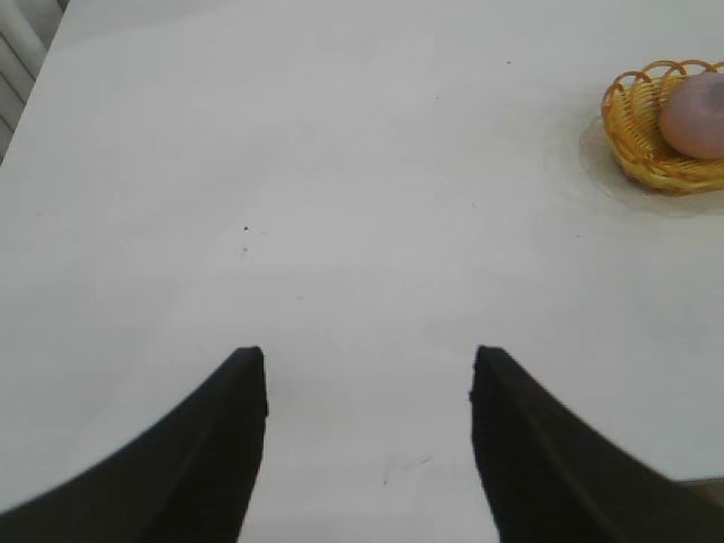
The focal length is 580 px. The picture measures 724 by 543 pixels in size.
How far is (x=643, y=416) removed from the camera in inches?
13.49

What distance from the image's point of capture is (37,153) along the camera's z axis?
1.556 feet

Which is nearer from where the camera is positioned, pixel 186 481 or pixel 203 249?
pixel 186 481

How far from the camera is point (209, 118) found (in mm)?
495

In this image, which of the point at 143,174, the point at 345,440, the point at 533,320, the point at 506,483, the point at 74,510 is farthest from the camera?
the point at 143,174

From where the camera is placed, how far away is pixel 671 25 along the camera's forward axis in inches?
22.04

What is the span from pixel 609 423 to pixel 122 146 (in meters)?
0.410

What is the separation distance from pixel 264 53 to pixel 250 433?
1.618 ft

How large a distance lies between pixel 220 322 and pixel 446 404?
15.4 centimetres

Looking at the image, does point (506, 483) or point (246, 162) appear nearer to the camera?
point (506, 483)

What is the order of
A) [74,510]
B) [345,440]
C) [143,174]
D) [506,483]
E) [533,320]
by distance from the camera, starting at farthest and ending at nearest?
[143,174], [533,320], [345,440], [506,483], [74,510]

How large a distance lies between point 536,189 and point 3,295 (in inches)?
15.14

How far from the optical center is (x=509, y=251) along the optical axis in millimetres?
412

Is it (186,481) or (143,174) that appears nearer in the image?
(186,481)

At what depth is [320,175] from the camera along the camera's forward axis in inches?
17.94

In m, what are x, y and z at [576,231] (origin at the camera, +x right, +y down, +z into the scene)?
(0.149, -0.018, 0.422)

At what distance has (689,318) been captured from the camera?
0.379 meters

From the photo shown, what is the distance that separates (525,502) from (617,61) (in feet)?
1.735

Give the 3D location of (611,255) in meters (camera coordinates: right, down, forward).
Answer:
(0.169, -0.001, 0.409)

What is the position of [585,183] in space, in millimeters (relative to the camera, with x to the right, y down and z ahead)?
(165, -55, 448)

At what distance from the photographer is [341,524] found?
0.313 m

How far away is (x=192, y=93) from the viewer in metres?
0.513

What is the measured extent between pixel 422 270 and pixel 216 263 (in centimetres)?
14.4
